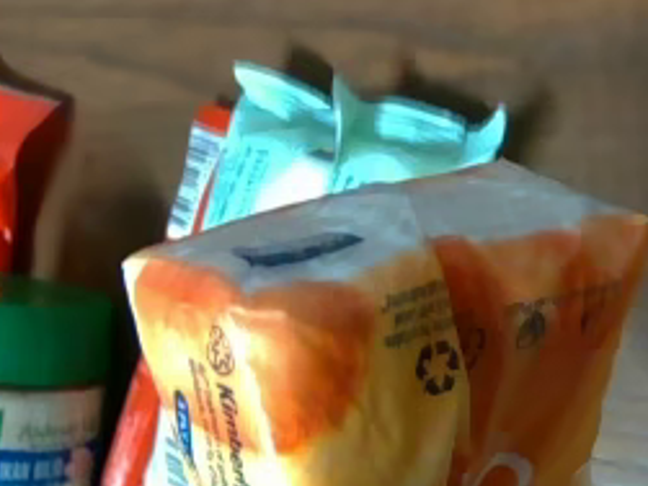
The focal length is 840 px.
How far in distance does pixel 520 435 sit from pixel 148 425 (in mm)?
172

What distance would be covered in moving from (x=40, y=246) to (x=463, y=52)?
181 mm

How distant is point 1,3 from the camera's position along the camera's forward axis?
34.0 cm

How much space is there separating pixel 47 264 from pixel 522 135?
0.618ft

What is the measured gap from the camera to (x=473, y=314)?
3.21 inches

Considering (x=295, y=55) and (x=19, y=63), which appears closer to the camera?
(x=295, y=55)

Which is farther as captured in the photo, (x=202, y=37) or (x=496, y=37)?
(x=202, y=37)

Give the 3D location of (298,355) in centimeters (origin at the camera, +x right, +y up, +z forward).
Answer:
(-0.2, -0.9, 6.3)

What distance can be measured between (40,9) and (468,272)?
28.3 cm

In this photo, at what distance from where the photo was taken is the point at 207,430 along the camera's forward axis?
2.79 inches

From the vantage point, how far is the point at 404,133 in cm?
19.1

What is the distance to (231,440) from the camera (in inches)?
2.67

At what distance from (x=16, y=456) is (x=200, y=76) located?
0.123 meters

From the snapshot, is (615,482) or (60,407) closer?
(615,482)

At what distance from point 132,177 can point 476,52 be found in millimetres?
128

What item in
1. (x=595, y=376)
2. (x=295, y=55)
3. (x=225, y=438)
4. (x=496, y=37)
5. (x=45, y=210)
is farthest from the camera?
(x=45, y=210)

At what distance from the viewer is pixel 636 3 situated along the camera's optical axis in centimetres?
17.3

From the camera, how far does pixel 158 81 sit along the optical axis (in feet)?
0.890

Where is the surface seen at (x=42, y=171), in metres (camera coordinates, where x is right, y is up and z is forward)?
(-0.103, 0.026, 0.311)

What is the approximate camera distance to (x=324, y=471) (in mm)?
64

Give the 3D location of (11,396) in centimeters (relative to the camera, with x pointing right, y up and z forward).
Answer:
(-8.7, -4.3, 23.1)

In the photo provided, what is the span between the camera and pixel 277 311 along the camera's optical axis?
0.209 ft

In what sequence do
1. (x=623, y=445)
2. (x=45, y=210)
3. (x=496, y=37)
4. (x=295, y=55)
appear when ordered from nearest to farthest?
(x=623, y=445) → (x=496, y=37) → (x=295, y=55) → (x=45, y=210)
